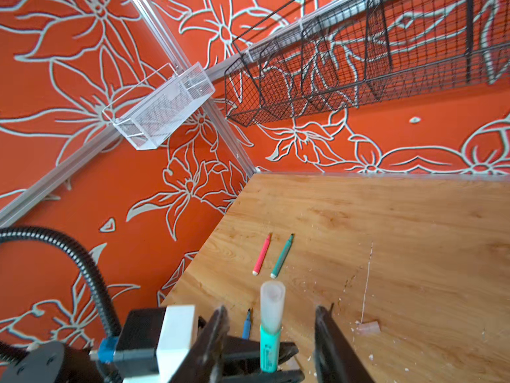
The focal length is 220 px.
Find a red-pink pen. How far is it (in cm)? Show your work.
Pixel: (262, 253)
Edge pixels: (254, 275), (271, 233)
Size in the image = sqrt((271 - 254)**2 + (275 - 233)**2) = 45 px
Physical size ~ 12.2 cm
Depth = focal length * physical size / size in the image = 220 * 12.2 / 45 = 59.6 cm
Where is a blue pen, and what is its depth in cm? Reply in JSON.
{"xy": [247, 324], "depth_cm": 49.9}
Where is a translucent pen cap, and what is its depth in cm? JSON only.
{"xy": [272, 306], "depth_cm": 13.7}
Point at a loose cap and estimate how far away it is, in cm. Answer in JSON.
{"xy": [368, 326], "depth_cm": 38.9}
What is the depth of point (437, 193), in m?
0.501
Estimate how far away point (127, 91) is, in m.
0.612
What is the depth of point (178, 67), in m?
0.722
